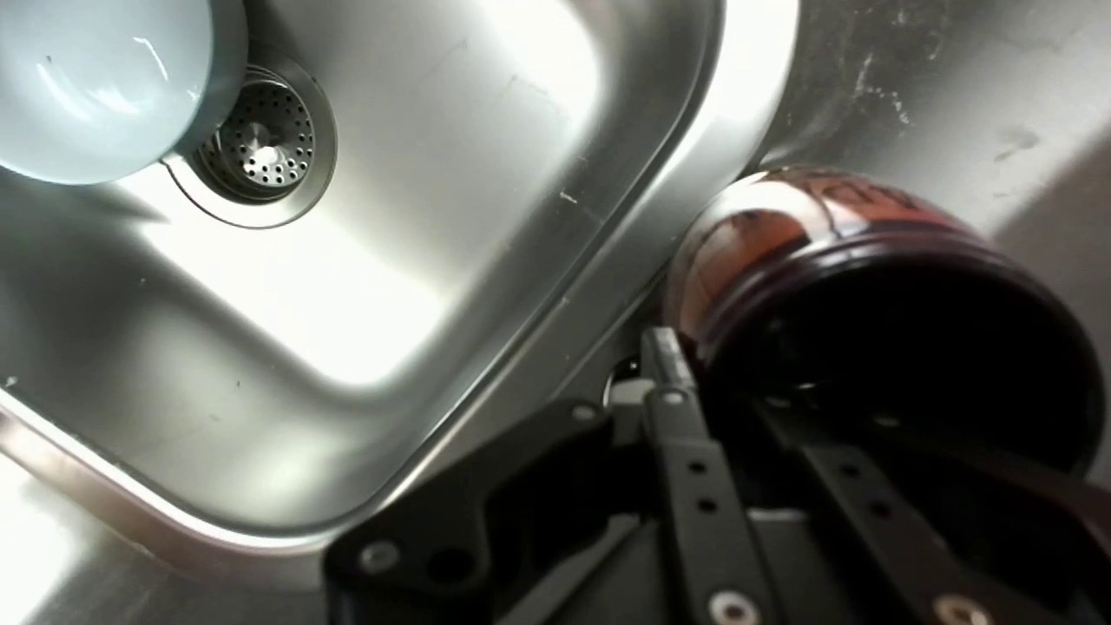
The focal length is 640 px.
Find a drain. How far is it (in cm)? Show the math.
Location: (256, 174)
Edges: (214, 216), (314, 80)
Size in the image = √((314 - 214)² + (216 - 80)²) = 169 px
Actual size ≈ 11.3 cm
Distance = focal length × actual size / size in the image = 640 × 11.3 / 169 = 42.8 cm
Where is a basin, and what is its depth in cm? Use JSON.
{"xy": [260, 345], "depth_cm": 42.8}
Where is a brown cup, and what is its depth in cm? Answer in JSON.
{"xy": [889, 267], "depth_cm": 13.3}
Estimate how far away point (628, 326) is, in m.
0.263
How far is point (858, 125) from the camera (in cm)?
24.3
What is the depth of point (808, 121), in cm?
24.5
